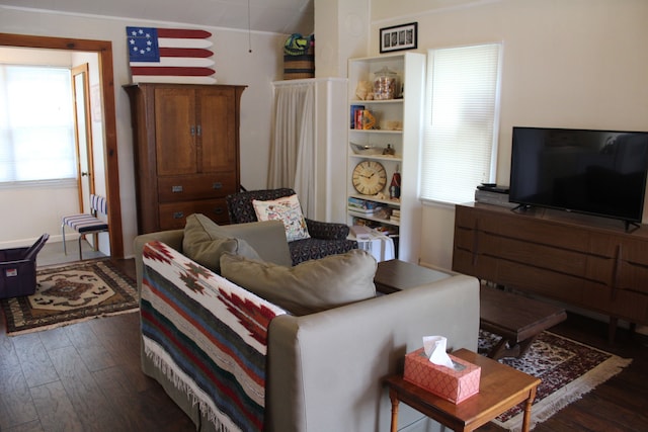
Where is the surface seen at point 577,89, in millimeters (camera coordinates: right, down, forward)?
(1774, -885, 3914)

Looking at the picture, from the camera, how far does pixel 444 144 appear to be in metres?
4.86

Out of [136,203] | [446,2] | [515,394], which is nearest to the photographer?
[515,394]

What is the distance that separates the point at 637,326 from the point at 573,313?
44 centimetres

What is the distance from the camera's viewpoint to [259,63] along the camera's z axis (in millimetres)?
5980

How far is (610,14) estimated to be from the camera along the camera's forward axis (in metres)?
3.69

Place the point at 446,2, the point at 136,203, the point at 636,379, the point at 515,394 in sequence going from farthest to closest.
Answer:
the point at 136,203 → the point at 446,2 → the point at 636,379 → the point at 515,394

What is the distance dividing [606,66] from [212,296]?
3.10m

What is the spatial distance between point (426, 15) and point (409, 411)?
372cm

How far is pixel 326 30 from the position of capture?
17.5 ft

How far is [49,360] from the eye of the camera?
3.31 m

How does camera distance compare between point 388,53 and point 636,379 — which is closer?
point 636,379

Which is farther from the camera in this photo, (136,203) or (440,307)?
(136,203)

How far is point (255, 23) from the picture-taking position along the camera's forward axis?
5.76m

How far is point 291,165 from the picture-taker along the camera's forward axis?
578 cm

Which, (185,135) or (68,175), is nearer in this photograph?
(185,135)

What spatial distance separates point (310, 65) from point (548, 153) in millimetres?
2669

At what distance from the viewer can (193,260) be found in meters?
2.63

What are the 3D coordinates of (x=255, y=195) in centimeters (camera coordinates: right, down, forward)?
(-57, -17, 464)

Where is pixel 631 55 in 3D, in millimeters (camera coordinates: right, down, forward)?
(1989, -1042, 3623)

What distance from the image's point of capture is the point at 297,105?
561 centimetres

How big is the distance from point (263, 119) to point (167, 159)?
1.40 metres

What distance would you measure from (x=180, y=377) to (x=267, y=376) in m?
0.83
